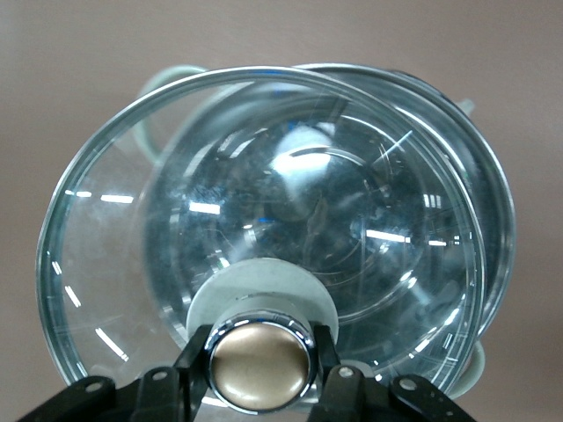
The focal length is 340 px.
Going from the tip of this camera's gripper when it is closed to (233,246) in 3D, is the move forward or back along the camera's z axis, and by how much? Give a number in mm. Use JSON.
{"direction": "forward", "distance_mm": 62}

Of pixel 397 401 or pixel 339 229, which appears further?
pixel 339 229

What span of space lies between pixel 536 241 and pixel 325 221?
0.876ft

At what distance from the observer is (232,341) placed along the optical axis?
0.135 meters

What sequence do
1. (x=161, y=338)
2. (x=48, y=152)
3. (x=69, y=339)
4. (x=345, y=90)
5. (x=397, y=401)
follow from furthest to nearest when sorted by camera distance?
1. (x=48, y=152)
2. (x=161, y=338)
3. (x=69, y=339)
4. (x=345, y=90)
5. (x=397, y=401)

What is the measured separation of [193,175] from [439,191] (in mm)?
146

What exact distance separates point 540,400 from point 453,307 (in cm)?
32.7

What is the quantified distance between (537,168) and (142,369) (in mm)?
389

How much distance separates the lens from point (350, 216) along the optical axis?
0.745 ft

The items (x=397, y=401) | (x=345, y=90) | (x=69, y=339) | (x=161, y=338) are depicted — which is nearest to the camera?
(x=397, y=401)

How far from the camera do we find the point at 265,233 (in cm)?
23.1

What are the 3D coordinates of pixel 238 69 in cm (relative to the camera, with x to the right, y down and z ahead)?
(-2.3, -7.5, 17.6)

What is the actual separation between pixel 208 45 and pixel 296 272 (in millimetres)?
253

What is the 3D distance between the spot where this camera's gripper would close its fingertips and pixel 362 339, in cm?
8.2

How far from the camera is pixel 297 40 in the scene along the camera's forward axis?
31.0 centimetres

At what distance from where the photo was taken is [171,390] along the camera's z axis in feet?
0.342

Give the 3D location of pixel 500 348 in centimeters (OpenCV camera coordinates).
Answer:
(24.7, 15.3, 38.6)

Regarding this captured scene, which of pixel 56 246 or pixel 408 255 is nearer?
pixel 56 246

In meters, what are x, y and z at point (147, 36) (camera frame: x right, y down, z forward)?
(-0.127, -0.165, 0.313)

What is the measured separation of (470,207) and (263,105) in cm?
12.8

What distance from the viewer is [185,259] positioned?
0.726 ft

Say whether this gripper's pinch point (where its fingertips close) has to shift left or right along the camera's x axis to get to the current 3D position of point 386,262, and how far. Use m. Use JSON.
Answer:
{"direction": "right", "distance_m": 0.078}

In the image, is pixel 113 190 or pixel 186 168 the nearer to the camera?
pixel 113 190

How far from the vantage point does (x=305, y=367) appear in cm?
13.7

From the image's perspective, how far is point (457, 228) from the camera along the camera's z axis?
0.194 meters

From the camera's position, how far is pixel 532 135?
326mm

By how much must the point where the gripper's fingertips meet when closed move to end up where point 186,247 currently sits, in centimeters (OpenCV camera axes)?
(-5.3, -4.1, 5.7)
